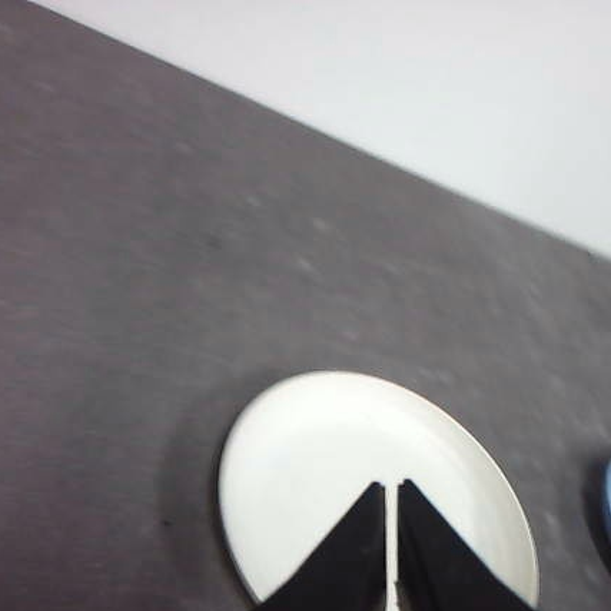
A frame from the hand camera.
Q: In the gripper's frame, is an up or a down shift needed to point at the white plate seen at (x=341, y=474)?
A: down
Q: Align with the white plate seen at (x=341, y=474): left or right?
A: left
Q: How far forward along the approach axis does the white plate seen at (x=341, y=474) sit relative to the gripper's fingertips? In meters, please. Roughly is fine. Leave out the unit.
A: 0.24
